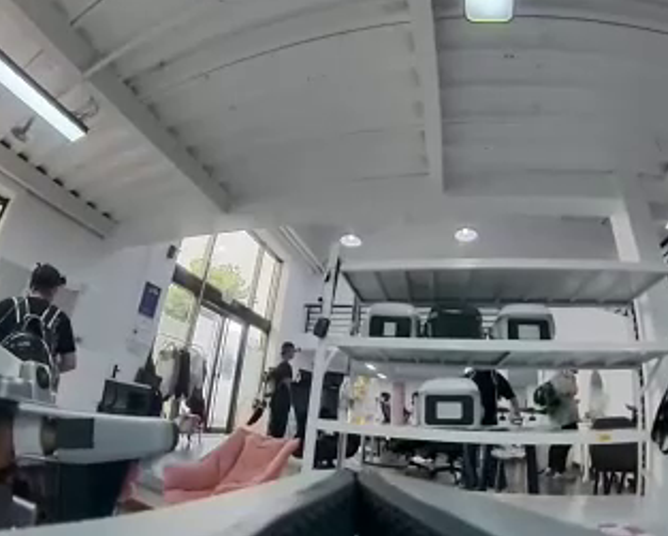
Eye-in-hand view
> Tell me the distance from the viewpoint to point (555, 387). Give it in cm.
371.7 centimeters
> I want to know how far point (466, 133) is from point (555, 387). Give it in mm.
3760 millimeters
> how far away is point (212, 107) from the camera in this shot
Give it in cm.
218.7 centimeters
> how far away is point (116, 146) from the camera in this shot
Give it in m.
2.564 meters
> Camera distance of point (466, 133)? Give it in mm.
2127 millimeters
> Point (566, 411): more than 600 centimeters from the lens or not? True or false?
false
